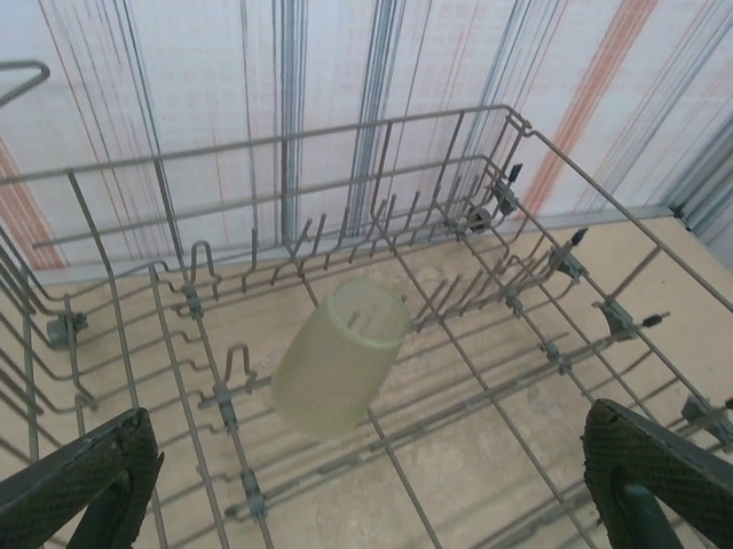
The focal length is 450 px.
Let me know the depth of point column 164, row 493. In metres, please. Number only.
0.343
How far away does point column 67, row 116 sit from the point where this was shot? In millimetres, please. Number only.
381
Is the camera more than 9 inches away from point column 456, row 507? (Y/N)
Y
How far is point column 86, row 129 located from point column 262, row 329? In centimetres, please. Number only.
24.3
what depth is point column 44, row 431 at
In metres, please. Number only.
0.348
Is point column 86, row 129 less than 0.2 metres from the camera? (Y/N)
N
